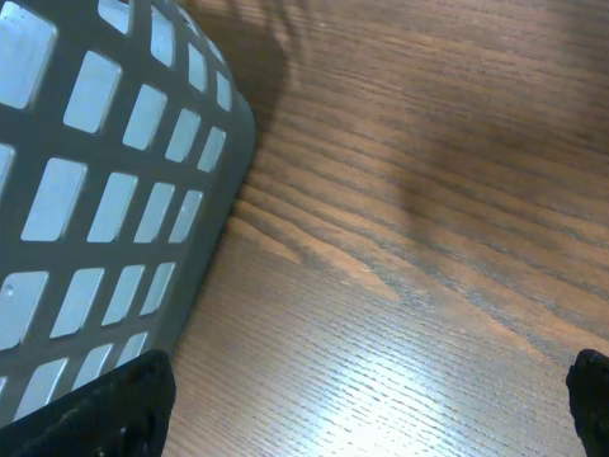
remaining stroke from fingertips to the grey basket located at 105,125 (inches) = 2
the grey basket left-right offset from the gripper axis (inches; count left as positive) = +3
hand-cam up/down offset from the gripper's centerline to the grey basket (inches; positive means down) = -2
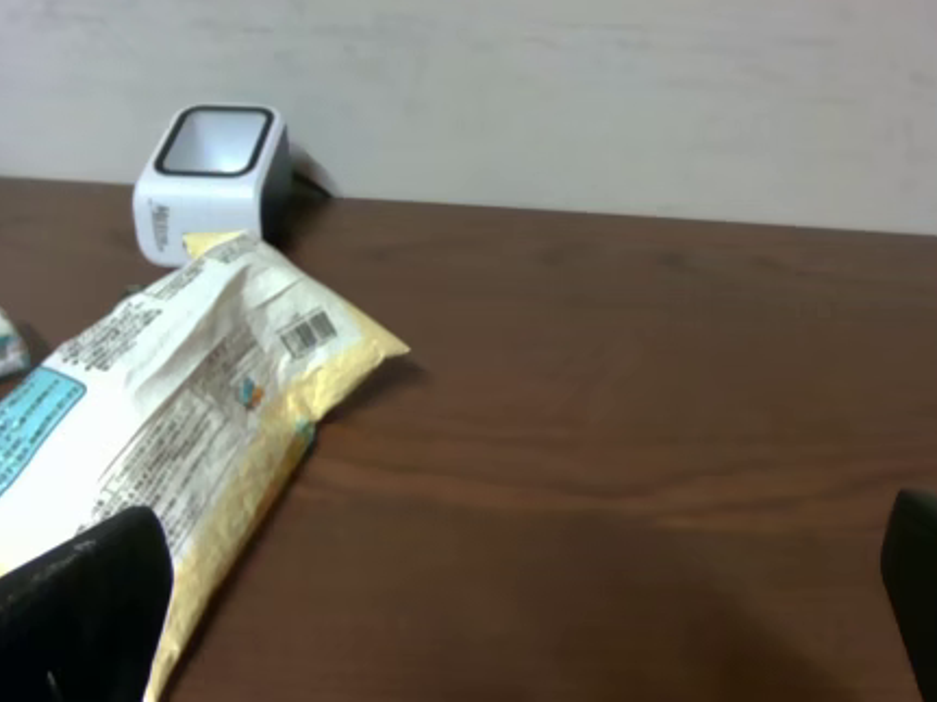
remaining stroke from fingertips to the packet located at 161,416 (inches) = 6
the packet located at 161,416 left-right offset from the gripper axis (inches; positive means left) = +5
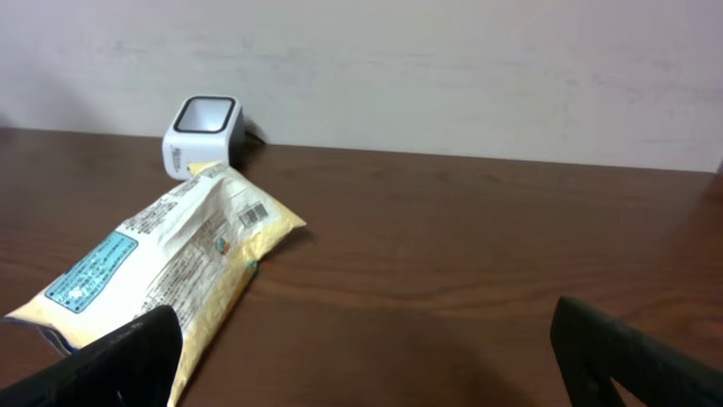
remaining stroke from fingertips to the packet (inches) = 6
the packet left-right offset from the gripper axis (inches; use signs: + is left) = +5
